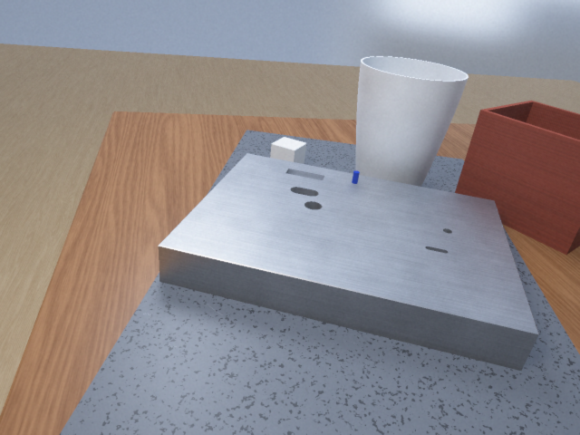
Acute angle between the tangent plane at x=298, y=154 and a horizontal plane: 89°
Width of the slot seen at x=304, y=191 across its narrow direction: 1.2cm
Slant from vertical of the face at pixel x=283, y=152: 1°
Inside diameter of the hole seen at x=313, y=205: 1.3cm
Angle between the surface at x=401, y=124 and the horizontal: 83°
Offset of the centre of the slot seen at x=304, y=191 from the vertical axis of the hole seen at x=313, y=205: 2.3cm
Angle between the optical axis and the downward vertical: 61°
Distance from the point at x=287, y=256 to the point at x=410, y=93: 18.2cm
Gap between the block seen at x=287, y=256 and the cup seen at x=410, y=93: 2.2cm
